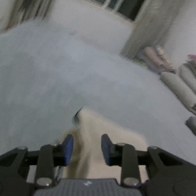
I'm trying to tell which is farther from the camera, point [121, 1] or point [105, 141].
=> point [121, 1]
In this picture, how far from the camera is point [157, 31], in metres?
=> 2.56
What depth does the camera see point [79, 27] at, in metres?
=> 2.34
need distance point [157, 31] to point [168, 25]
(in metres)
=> 0.32
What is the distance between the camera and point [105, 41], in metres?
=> 2.60
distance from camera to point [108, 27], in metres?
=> 2.46
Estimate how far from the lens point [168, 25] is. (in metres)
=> 2.52
